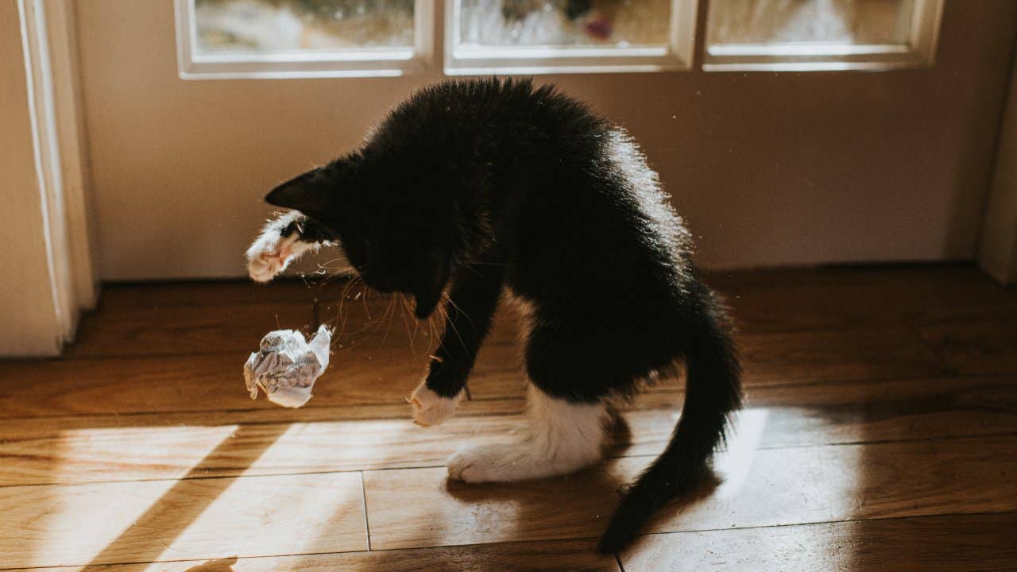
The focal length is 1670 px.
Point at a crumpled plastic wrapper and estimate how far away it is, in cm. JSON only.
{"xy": [288, 365], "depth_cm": 76.9}
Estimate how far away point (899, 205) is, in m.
1.002
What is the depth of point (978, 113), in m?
0.986
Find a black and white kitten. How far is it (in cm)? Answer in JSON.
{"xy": [537, 250], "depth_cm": 75.4}
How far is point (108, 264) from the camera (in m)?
0.946
